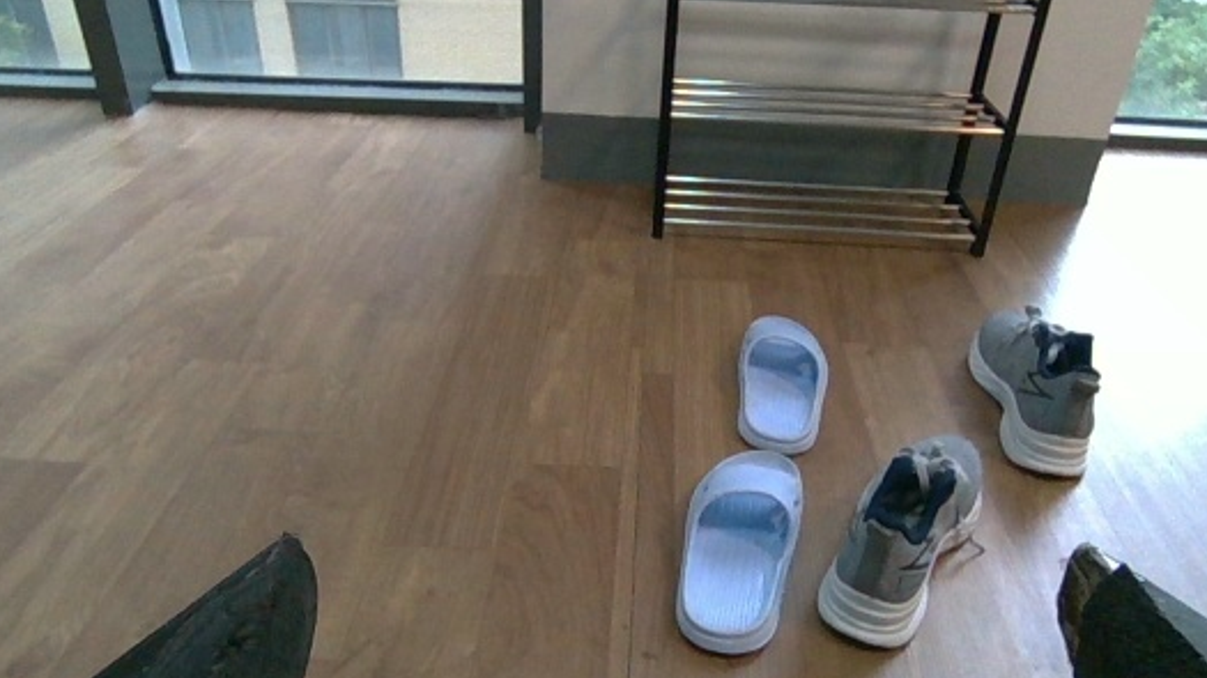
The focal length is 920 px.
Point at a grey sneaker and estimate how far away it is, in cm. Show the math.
Location: (916, 513)
Opposite edges: (856, 513), (939, 554)
Span in the image = √((939 - 856)² + (554 - 513)²) = 93 px
Real span ≈ 7.4 cm
Distance from the camera = focal length × real span / span in the image = 920 × 7.4 / 93 = 73.2 cm
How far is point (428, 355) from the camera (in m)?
1.11
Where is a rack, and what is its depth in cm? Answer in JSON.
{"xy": [693, 203], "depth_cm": 152.1}
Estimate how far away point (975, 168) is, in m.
1.54
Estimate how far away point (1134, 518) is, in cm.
88.0
